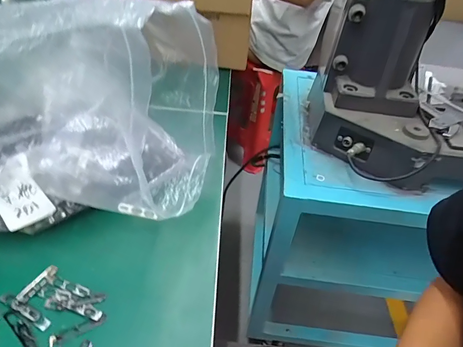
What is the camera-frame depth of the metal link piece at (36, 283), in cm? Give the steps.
Opposite edges: (19, 300), (57, 267)
Real size parallel to the image plane ~ 4.9 cm
Size in pixels = sqrt((57 - 19)**2 + (300 - 267)**2) = 50 px
Focal length ~ 350 px
Depth = focal length * real size / size in pixels = 350 * 4.9 / 50 = 34.3 cm
